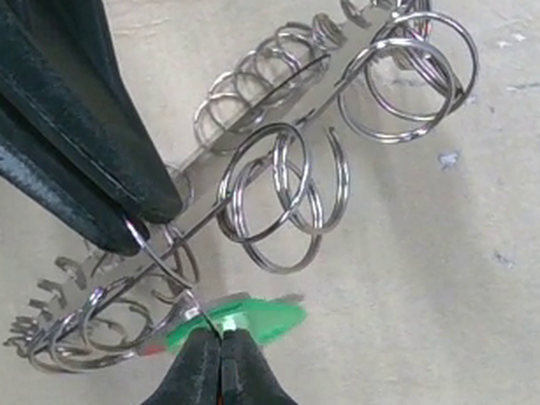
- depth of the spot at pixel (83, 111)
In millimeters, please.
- That's 114 millimeters.
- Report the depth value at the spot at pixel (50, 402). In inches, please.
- Looks like 10.7 inches.
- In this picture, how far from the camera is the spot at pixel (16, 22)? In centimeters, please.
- Approximately 10.9 centimeters.
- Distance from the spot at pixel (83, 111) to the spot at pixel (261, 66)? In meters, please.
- My estimate is 0.167 meters.
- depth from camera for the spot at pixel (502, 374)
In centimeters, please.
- Its depth is about 23.4 centimeters.
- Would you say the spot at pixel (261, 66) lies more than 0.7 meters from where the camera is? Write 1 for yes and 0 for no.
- 0
